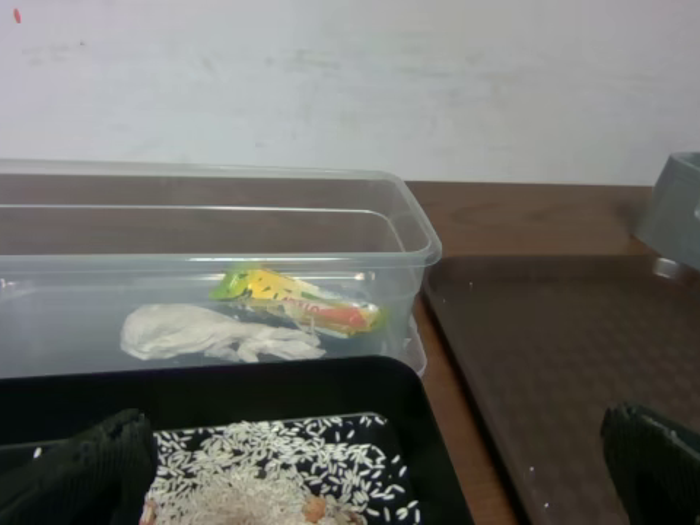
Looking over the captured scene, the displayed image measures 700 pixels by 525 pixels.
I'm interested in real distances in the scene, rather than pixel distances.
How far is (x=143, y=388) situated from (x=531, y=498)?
0.22 meters

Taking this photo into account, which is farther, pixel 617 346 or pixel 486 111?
pixel 486 111

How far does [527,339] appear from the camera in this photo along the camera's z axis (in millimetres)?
371

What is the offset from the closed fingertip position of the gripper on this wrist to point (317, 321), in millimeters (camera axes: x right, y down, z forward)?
(-24, 2, 198)

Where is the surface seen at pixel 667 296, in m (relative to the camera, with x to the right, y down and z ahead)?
(0.306, 0.033, 0.438)

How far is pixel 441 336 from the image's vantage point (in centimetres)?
36.6

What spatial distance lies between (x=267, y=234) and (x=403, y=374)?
6.62 inches

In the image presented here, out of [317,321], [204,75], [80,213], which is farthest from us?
[204,75]

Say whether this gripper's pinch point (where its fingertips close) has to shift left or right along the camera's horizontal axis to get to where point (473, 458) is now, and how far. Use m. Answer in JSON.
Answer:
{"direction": "right", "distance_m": 0.069}

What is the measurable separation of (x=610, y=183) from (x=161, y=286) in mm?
661

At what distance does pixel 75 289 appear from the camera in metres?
0.25

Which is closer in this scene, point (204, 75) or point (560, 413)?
point (560, 413)

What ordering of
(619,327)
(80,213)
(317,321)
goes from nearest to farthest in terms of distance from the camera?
(317,321) < (80,213) < (619,327)

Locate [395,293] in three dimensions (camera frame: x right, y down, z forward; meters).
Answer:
(0.028, 0.019, 0.287)

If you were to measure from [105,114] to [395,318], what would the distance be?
42.2 centimetres

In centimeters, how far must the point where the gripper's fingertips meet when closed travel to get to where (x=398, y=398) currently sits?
19.7

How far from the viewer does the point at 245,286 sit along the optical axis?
0.875ft

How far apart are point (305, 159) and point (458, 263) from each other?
25.1 centimetres

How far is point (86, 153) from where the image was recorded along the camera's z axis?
1.793 ft

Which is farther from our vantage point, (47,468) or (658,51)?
(658,51)

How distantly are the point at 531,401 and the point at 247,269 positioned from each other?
20.8 centimetres

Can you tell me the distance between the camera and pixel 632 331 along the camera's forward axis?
0.39 m

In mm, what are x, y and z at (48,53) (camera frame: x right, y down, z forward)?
(-304, -212, 491)

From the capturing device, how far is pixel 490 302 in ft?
1.34

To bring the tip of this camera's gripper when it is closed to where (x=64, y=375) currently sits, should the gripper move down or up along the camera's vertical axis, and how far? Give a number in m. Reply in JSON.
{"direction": "down", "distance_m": 0.025}

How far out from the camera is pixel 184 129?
0.55m

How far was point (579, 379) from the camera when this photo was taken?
335 mm
